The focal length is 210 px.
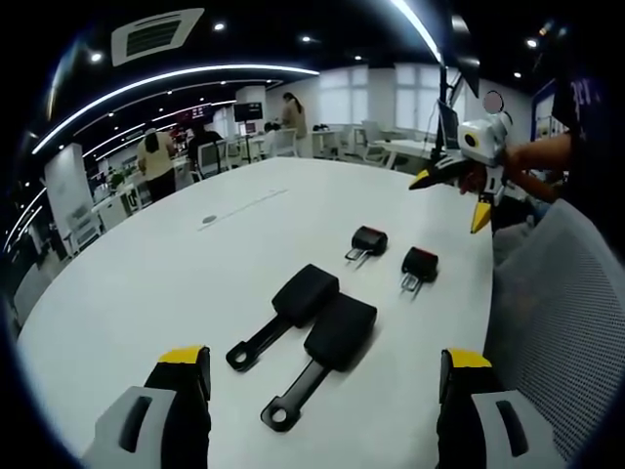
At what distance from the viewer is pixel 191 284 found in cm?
27.7

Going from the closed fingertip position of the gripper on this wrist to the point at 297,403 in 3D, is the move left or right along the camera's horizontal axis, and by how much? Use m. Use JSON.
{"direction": "left", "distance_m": 0.024}

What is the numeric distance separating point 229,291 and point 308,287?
0.12 m

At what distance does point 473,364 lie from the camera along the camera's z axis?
0.219ft

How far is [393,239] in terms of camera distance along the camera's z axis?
1.154 ft

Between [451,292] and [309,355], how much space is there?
0.689ft

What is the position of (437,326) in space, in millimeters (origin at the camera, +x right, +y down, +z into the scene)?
(141, 93, 206)

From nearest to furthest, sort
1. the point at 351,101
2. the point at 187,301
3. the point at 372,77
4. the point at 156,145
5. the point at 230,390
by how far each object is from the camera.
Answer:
1. the point at 230,390
2. the point at 187,301
3. the point at 156,145
4. the point at 372,77
5. the point at 351,101

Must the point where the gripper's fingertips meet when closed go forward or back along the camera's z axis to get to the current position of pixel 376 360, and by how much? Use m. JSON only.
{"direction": "forward", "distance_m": 0.069}

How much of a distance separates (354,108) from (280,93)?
2584 mm

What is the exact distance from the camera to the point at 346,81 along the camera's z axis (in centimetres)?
372.0

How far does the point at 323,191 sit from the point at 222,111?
21.464 ft

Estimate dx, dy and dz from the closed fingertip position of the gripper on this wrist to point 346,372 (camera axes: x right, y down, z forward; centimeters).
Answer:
(2.2, 6.3, 6.0)

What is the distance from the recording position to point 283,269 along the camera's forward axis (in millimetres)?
302

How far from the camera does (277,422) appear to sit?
13.4 centimetres

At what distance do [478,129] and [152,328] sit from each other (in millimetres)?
552

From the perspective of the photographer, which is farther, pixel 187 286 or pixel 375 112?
pixel 375 112

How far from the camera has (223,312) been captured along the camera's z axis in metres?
0.24

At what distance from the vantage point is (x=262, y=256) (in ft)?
1.08

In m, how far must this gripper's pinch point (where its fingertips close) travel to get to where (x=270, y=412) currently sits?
0.10

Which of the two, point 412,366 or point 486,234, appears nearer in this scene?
point 412,366

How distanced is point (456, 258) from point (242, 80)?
631.5cm

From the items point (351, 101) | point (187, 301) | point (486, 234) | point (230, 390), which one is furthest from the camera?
point (351, 101)

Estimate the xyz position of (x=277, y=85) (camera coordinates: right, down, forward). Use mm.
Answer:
(-1283, -4974, 4735)

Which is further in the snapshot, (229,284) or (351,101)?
(351,101)

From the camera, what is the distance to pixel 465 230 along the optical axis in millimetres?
375

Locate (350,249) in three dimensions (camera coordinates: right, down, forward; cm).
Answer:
(4.9, 0.1, 33.4)
